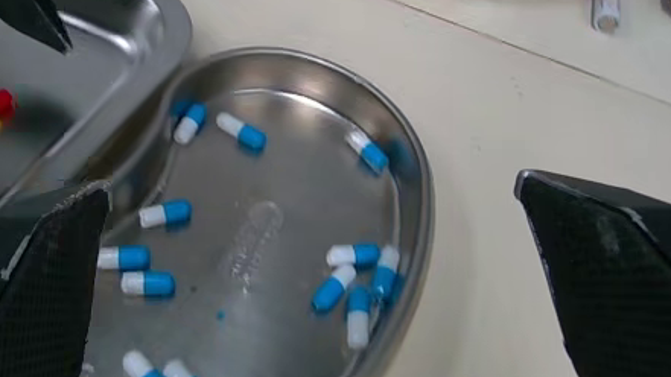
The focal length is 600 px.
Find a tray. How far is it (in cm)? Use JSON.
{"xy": [280, 370], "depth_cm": 18.8}
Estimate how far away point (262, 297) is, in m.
0.206
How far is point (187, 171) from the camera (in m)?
0.237
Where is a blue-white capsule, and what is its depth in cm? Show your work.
Pixel: (372, 155)
Edges: (350, 133), (384, 167)
Size in pixels = √((384 − 350)² + (167 − 133)²) = 48 px
Real size ≈ 2.1 cm
Distance = focal length × real size ÷ size in pixels = 600 × 2.1 ÷ 48 = 26.2 cm
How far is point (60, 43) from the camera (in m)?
0.249
